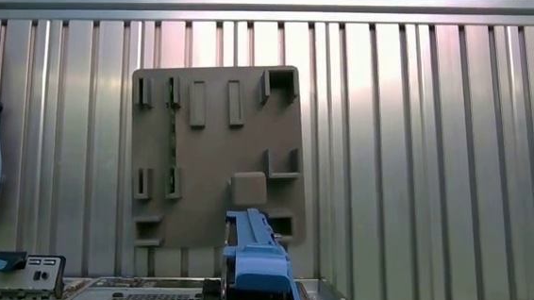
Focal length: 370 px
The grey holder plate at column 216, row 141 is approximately 19.9cm in width.
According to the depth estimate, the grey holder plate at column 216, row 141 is 45.3cm from the camera.
